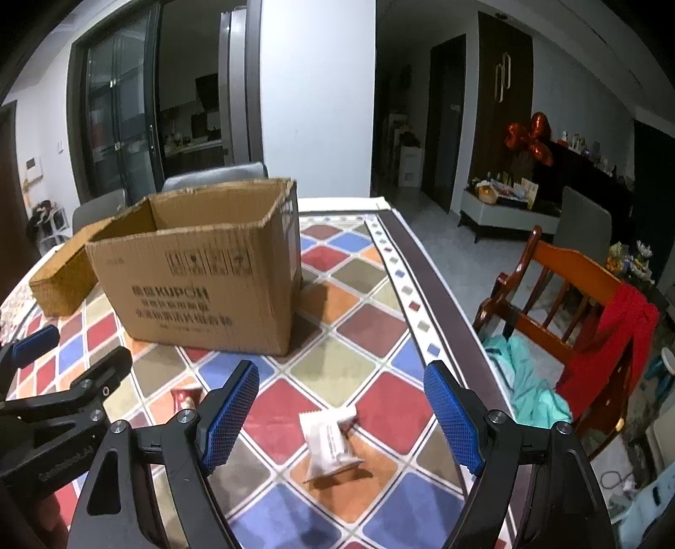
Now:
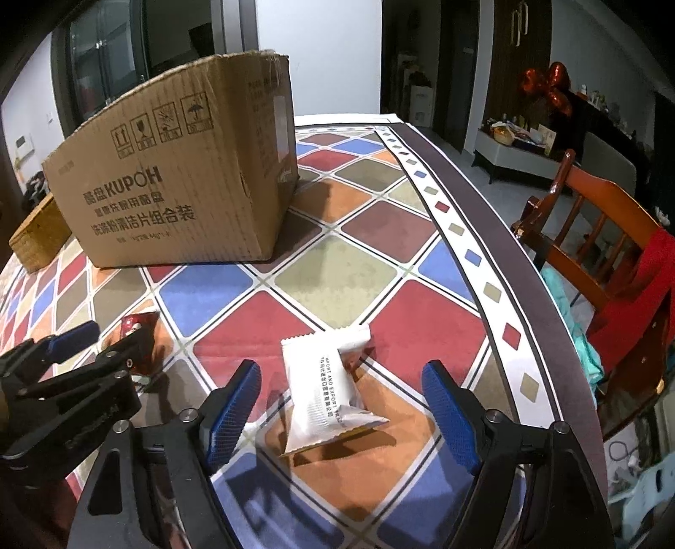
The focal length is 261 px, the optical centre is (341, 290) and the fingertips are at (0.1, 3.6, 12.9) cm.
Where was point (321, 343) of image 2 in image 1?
[325, 416]
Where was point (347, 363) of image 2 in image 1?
[342, 429]
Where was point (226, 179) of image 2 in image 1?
[259, 307]
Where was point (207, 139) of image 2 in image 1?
[247, 281]
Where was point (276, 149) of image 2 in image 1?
[289, 274]
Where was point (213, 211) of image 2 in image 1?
[248, 324]
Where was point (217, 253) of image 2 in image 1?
[247, 348]
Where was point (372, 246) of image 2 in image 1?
[359, 345]
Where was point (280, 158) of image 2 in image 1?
[291, 276]
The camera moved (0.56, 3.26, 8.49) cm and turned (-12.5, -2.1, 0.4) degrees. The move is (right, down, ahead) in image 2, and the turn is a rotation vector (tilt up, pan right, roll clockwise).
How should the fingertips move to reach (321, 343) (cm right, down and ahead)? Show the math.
Same point in image 1: (325, 416)
Lens distortion: too large to triangulate
Estimated depth ≈ 12.5 cm
Right of the camera = (x - centre x) * depth / focal length = (321 - 341) * 12.5 / 261 = -1.0 cm
Down from the camera = (y - centre y) * depth / focal length = (343 - 290) * 12.5 / 261 = 2.5 cm
Offset = (right, down, depth) - fingertips = (-1.0, 2.5, 12.5) - (0.1, 3.6, 12.9) = (-1.1, -1.1, -0.4) cm
Between the fingers? maybe
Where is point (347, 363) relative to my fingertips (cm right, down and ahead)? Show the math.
Same point in image 1: (342, 429)
Lens distortion: too large to triangulate
Estimated depth ≈ 13.8 cm
Right of the camera = (x - centre x) * depth / focal length = (347 - 341) * 13.8 / 261 = 0.3 cm
Down from the camera = (y - centre y) * depth / focal length = (363 - 290) * 13.8 / 261 = 3.9 cm
Offset = (right, down, depth) - fingertips = (0.3, 3.9, 13.8) - (0.1, 3.6, 12.9) = (0.2, 0.3, 0.9) cm
Between the fingers? maybe
